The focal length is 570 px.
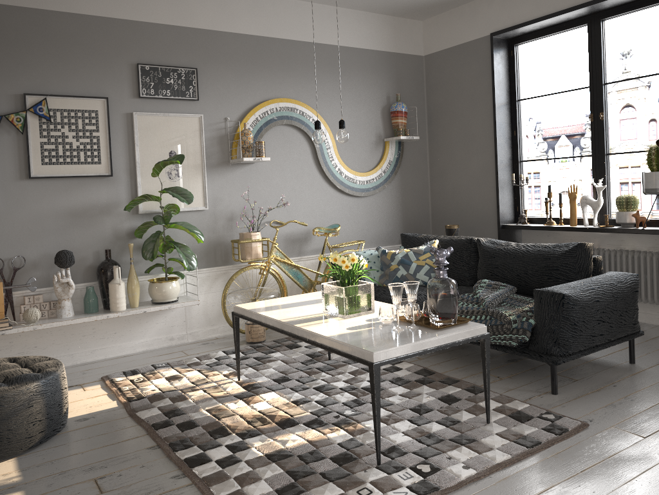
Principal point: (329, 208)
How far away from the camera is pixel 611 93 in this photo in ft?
119

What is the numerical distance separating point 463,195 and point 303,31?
2292mm

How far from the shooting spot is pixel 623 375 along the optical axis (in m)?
3.45

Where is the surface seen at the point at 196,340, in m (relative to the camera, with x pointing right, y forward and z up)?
(-1.11, 4.77, -1.11)

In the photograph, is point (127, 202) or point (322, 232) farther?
point (322, 232)

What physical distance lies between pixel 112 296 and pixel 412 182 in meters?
3.31

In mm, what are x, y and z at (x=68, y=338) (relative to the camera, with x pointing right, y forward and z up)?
(-1946, 4247, -965)

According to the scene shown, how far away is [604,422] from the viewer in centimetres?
281

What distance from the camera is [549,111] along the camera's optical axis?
39962mm

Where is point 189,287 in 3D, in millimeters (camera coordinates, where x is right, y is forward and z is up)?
(-1171, 4763, -662)

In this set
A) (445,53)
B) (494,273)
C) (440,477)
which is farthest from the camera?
(445,53)

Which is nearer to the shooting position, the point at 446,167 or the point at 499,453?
the point at 499,453

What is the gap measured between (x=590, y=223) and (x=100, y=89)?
13.8 feet

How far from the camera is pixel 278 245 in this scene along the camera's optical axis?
5.23 metres

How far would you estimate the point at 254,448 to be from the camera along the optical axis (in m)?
2.67

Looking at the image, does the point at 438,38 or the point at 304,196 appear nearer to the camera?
the point at 304,196

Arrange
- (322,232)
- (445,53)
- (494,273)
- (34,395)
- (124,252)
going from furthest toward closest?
(445,53)
(322,232)
(124,252)
(494,273)
(34,395)

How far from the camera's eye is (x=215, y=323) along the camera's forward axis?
489cm

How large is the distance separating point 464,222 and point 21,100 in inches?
163

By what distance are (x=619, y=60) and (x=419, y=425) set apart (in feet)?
127

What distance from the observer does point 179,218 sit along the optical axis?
4717 millimetres

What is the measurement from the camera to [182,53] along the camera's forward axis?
186 inches

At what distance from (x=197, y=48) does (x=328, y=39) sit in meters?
1.36
